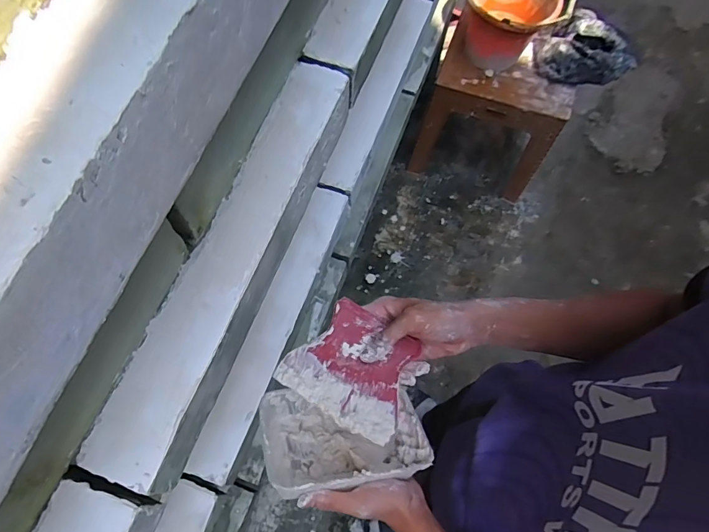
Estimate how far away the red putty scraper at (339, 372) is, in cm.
40.3
